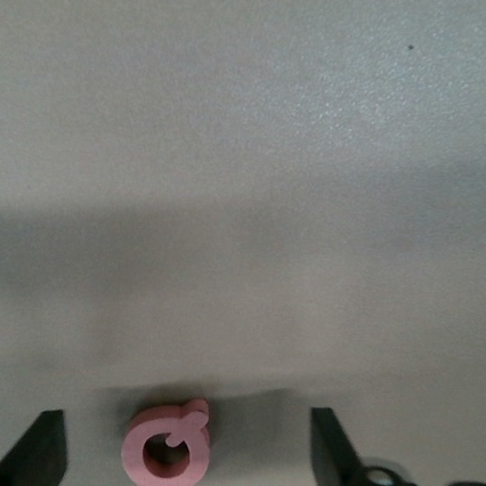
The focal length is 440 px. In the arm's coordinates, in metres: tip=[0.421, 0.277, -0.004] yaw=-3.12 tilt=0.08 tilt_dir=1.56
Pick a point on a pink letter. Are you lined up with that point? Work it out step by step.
Pink letter: pixel (167, 448)
Going straight down, the gripper lands at: (188, 419)
Error right in the picture ≈ -0.008 m
Error up in the picture ≈ -0.014 m
Picture right, in the arm's axes = (cos(yaw), sin(yaw)) = (cos(-3.12), sin(-3.12)) = (-1.000, -0.022)
Picture up, in the arm's axes = (-sin(yaw), cos(yaw)) = (0.022, -1.000)
Move = error right × picture right + error up × picture up = -0.008 × (-1.000, -0.022) + (-0.014) × (0.022, -1.000) = (0.008, 0.014) m
Goal = tip + move = (0.421, 0.277) + (0.008, 0.014) = (0.429, 0.291) m
Length of the move = √(0.008² + 0.014²) = 0.016 m
Lined up (within 0.02 m)? 0.016 < 0.02, so yes
